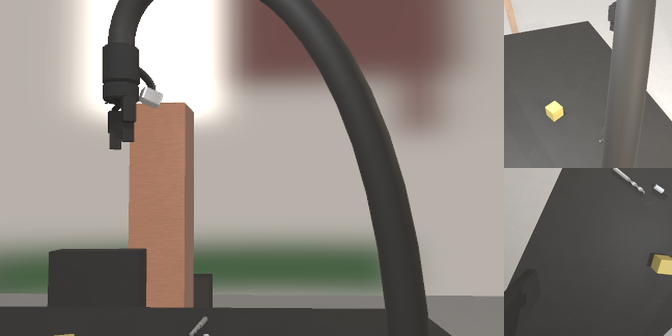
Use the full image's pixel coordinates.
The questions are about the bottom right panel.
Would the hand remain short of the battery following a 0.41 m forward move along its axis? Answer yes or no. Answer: no
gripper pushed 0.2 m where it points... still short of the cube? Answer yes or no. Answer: yes
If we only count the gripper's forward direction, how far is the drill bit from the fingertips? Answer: 0.294 m
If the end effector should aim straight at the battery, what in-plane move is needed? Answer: right by 0.164 m; up by 0.080 m
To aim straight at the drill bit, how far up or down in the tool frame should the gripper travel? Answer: up by 0.105 m
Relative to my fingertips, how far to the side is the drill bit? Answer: right by 0.078 m
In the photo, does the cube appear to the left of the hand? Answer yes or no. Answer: no
